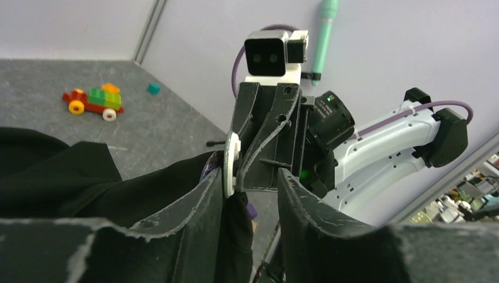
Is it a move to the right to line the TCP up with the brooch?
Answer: No.
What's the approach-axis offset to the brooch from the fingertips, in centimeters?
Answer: Approximately 1.8 centimetres.
